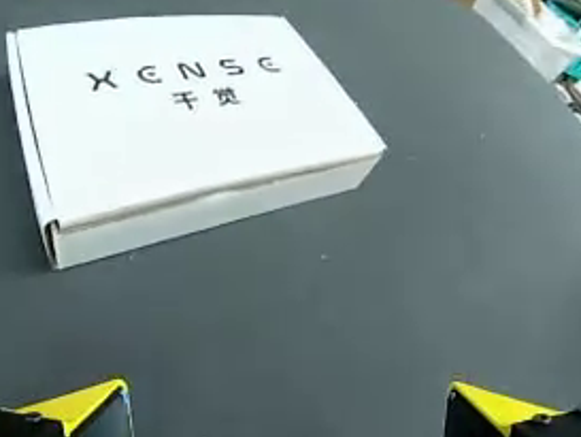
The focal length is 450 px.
**Question:** Guess how far point (286, 218) is from the lens. Round it.
**Answer:** Approx. 26 cm.

**Question:** The box at (184, 133) is how far from the camera? Round it.
**Answer:** Approx. 21 cm.

**Question:** Where along the depth axis is point (522, 337), counting from the camera? Round it.
**Answer:** Approx. 28 cm.

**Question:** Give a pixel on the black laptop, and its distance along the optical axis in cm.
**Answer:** Not in frame.

